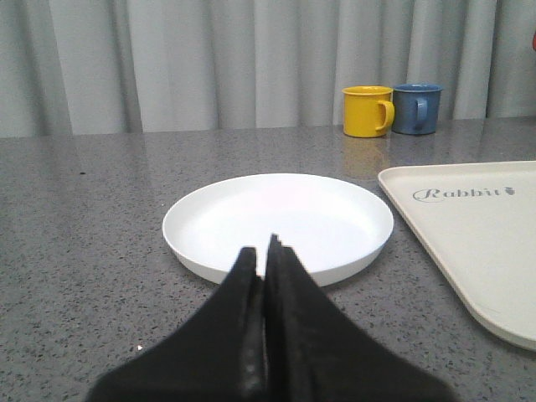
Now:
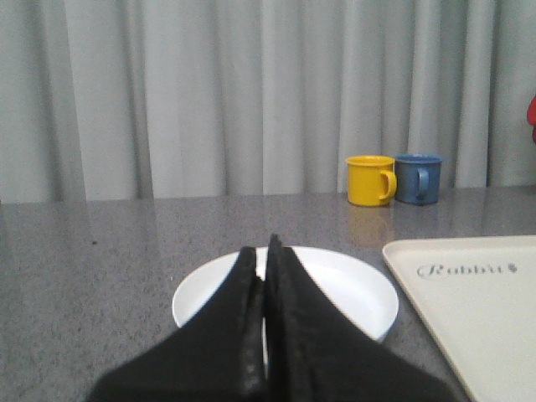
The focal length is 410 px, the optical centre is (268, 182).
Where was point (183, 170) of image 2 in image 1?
[173, 102]
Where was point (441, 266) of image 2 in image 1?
[438, 190]
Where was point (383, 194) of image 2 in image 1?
[380, 125]
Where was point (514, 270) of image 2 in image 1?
[512, 193]
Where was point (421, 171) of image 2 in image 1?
[420, 100]
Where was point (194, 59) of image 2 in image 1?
out of view
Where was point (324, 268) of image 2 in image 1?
[318, 193]
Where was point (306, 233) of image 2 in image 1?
[300, 163]
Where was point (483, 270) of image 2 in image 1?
[480, 194]
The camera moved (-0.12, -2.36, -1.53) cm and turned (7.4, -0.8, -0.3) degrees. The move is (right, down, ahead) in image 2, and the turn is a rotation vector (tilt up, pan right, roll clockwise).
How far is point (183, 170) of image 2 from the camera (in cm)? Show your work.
Match in image 1: (173, 102)
Lens distortion: small
Without the rotation = (173, 102) rotated by (-7.4, 0.8, 0.3) degrees = (181, 156)
Disparity in y = 156 − 170 = -14 px
Pixels from centre = 156 − 182 = -26 px
Depth = (focal length × move down − pixels from centre × move ahead) ÷ disparity = (410 × (-2.36) − (-26) × (-1.53)) ÷ (-14) = (-967.6 − 39.78) ÷ (-14) = -1007.38 ÷ (-14) = 72.0 cm
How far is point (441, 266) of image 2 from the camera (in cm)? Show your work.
Match in image 1: (438, 190)
Lens distortion: small
Without the rotation = (438, 190) rotated by (-7.4, 0.8, 0.3) degrees = (447, 245)
Disparity in y = 245 − 266 = -21 px
Pixels from centre = 245 − 182 = 63 px
Depth = (focal length × move down − pixels from centre × move ahead) ÷ disparity = (410 × (-2.36) − 63 × (-1.53)) ÷ (-21) = (-967.6 − (-96.39)) ÷ (-21) = -871.21 ÷ (-21) = 41.5 cm
